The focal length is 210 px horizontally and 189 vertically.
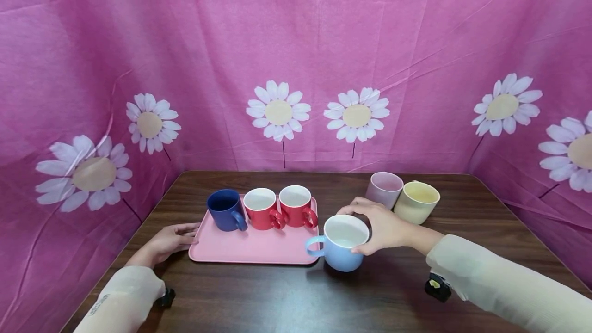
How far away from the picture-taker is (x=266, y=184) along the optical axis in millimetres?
697

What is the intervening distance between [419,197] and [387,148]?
0.715ft

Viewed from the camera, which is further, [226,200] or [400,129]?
[400,129]

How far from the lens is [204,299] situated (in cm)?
42.3

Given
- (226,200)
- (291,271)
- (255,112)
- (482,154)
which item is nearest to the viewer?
(291,271)

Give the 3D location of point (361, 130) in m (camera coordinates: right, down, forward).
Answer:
(0.217, -0.123, 0.658)

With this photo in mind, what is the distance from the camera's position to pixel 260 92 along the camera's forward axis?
580 millimetres

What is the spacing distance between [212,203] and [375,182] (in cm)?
41.9

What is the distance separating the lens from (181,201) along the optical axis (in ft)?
2.120

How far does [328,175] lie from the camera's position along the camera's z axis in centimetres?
74.2

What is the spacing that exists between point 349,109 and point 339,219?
0.364m

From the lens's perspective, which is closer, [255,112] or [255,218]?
[255,218]

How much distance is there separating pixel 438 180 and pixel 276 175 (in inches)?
20.20

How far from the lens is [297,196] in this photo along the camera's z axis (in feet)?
1.704

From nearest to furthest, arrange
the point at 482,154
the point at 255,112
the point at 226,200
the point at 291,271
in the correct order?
the point at 291,271
the point at 226,200
the point at 255,112
the point at 482,154

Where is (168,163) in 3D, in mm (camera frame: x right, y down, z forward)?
(-404, -10, 699)

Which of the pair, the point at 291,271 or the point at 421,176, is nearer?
the point at 291,271

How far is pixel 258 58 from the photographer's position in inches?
20.89

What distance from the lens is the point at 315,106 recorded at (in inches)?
24.44

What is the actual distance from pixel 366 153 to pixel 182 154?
0.616 metres

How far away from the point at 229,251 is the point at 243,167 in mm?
328

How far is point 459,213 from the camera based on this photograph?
57.4cm

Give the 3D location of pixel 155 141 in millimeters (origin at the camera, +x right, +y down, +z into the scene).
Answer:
(-402, -83, 631)
